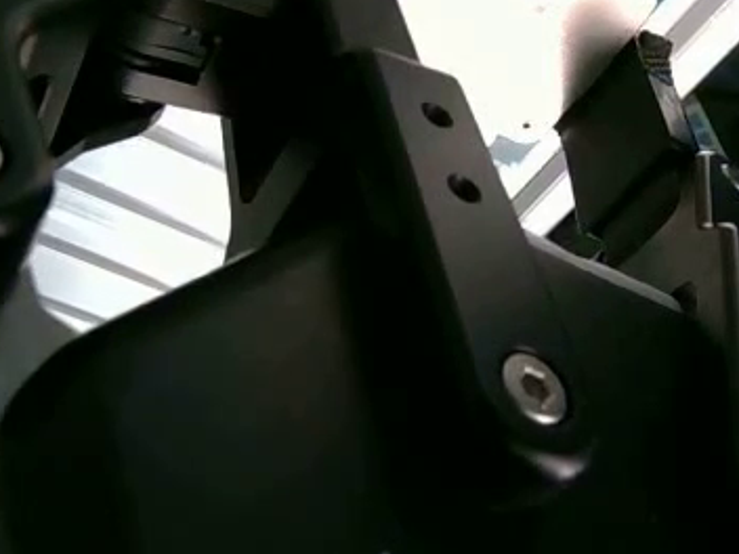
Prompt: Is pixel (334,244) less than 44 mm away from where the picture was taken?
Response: No.

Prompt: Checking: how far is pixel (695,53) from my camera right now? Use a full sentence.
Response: Measured from the camera, pixel (695,53) is 263 mm away.

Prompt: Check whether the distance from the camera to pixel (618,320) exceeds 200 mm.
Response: No.

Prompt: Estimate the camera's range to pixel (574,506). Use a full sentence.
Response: In camera coordinates, pixel (574,506) has a depth of 75 mm.

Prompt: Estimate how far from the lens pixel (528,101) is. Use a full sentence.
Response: Pixel (528,101) has a depth from the camera of 160 mm.

